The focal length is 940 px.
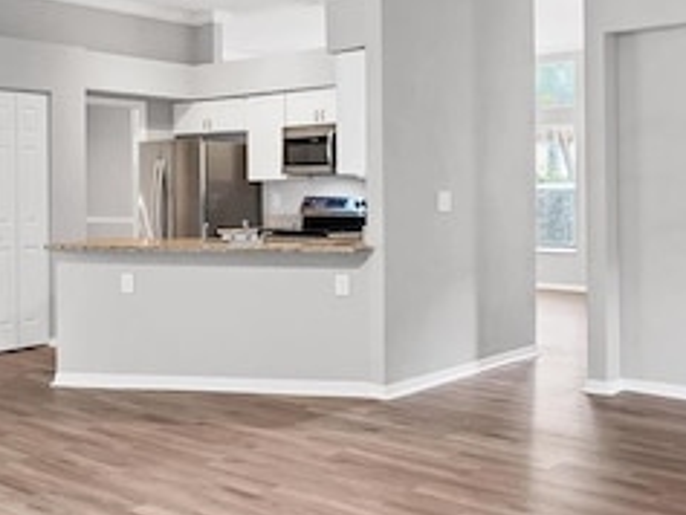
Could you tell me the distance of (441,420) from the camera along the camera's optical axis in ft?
16.8

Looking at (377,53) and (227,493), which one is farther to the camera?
(377,53)

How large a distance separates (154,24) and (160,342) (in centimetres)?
406

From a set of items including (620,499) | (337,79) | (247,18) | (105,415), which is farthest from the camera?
(247,18)

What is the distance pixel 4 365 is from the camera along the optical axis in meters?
6.57

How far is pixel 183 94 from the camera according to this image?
27.8ft

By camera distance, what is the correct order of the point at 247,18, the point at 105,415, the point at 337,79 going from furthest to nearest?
the point at 247,18 → the point at 337,79 → the point at 105,415

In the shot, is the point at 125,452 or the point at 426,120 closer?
the point at 125,452

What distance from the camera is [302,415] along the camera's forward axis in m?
5.18

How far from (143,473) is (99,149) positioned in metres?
4.87

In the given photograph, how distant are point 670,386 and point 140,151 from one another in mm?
5015

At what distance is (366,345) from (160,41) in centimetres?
451

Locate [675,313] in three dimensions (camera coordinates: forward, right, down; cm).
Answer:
(557, 192, 31)

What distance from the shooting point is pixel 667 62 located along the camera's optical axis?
18.0ft

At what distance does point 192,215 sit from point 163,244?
2669 mm

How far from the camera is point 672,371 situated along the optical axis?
221 inches

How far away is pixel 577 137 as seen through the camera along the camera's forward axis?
37.2 ft

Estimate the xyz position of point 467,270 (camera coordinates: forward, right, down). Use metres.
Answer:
(6.25, 0.81, 0.07)

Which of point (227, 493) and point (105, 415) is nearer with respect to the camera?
point (227, 493)

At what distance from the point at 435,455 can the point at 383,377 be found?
112 cm

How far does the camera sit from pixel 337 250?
5.46m

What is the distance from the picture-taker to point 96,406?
210 inches

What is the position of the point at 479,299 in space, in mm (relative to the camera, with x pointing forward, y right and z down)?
(6387, 904, 270)
